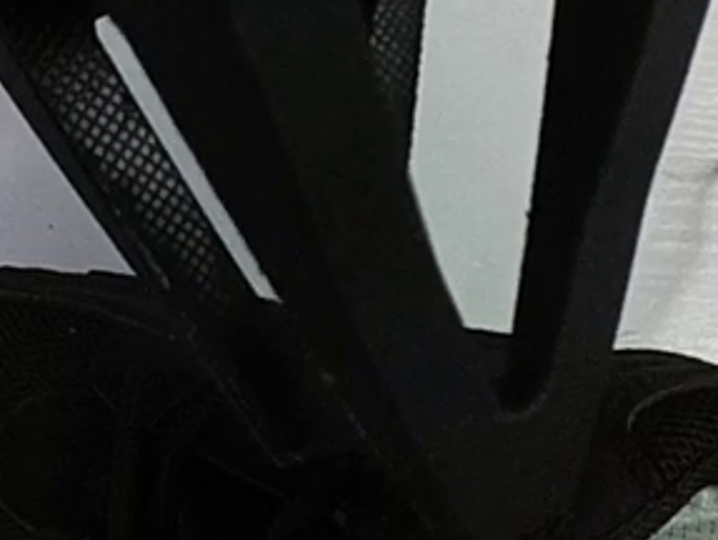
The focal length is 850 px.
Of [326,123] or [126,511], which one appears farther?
[126,511]

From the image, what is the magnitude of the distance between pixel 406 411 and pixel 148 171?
4.5cm

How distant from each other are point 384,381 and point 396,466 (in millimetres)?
12

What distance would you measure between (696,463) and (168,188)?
7.8 centimetres

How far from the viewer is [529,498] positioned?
7.9cm

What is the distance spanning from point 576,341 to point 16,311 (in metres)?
0.124

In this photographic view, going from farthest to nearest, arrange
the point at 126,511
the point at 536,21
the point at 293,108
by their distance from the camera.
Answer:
1. the point at 536,21
2. the point at 126,511
3. the point at 293,108

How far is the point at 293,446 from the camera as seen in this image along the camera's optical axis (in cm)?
10.5

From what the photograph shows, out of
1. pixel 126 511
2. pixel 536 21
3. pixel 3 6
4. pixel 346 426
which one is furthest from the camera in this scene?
pixel 536 21

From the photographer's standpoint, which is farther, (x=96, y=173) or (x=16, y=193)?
(x=16, y=193)

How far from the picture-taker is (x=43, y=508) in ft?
0.474

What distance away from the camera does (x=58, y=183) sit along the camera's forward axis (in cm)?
23.9

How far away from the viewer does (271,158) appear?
0.176ft

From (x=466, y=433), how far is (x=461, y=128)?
169 mm

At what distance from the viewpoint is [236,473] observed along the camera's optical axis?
0.134 metres

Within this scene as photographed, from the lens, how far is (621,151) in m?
0.072

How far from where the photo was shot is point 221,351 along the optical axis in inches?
3.89

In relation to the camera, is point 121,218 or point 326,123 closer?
point 326,123

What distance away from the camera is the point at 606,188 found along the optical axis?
7.3 centimetres

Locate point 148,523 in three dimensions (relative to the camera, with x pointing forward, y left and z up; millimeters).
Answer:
(139, 35, -44)

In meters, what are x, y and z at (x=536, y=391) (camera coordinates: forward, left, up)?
(0.077, -0.016, -0.011)

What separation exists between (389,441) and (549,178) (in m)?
0.028

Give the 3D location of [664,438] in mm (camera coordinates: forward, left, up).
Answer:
(112, -42, -24)
